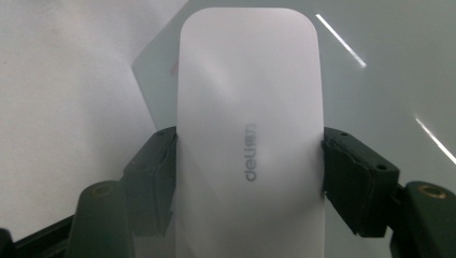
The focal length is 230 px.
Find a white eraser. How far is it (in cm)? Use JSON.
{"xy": [251, 209], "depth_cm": 7.6}
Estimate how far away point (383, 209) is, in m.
0.063
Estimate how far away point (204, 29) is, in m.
0.098
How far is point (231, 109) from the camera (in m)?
0.088
